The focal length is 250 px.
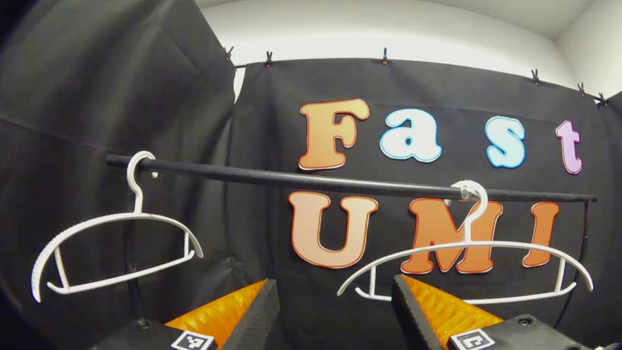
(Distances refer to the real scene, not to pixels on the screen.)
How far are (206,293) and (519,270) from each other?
1.168 metres

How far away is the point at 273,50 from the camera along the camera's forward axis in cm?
131.6

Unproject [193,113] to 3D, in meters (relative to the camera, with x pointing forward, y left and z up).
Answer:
(0.824, 0.449, 0.259)

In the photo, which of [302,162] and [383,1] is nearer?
[302,162]

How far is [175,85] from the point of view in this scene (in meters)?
0.688

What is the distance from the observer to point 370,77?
40.65 inches

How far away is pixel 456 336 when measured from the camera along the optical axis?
0.211ft

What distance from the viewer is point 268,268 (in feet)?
3.004

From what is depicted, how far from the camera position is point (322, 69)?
1124mm

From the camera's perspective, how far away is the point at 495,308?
0.580m

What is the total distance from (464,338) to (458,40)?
7.511ft

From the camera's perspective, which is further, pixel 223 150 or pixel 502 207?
pixel 223 150

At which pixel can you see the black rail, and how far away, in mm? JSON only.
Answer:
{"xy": [343, 182], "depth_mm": 277}

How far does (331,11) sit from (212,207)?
2.022m

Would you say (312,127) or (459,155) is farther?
(312,127)

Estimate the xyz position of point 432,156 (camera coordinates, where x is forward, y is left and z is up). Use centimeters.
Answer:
(83.1, -45.2, 7.9)

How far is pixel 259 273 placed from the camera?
89.3 centimetres

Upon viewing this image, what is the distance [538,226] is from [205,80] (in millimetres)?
1513
